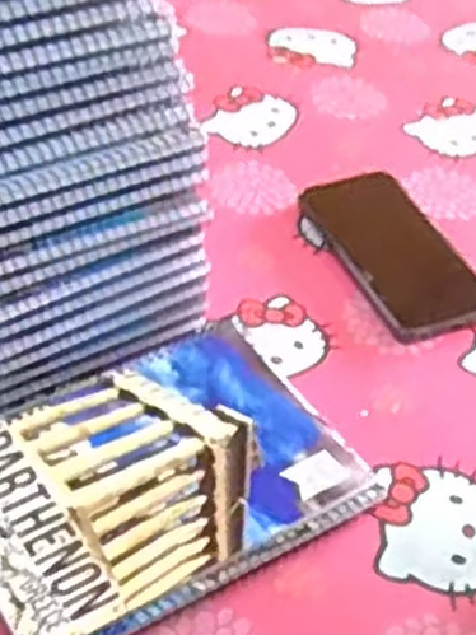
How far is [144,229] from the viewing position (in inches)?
22.10

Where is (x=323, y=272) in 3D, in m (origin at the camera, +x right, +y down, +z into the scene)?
(0.059, -0.030, 0.669)

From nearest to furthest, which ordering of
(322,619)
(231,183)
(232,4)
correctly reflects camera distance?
(322,619), (231,183), (232,4)

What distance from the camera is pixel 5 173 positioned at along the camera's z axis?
20.30 inches

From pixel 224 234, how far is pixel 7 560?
11.86 inches

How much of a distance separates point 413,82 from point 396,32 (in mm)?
95

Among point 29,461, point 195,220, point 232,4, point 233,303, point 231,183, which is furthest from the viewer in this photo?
point 232,4

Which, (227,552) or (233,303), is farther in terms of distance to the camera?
(233,303)

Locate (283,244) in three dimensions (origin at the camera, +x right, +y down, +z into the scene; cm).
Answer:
(3.2, -5.0, 69.1)

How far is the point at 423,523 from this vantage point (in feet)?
1.68

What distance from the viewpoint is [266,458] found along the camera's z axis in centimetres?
52.1

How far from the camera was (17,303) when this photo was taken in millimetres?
540

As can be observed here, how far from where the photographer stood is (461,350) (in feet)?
2.01

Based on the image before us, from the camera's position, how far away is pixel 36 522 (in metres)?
0.49

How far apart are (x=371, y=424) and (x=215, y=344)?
10.4cm

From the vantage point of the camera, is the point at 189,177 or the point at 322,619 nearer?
the point at 322,619

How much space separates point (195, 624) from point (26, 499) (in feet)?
0.37

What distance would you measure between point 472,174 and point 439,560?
36.8cm

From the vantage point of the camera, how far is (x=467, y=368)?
0.60m

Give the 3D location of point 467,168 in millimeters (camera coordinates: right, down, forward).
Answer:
(180, -115, 772)

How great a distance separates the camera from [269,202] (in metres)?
0.73

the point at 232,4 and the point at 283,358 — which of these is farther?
the point at 232,4

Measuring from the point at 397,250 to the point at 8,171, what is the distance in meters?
0.26
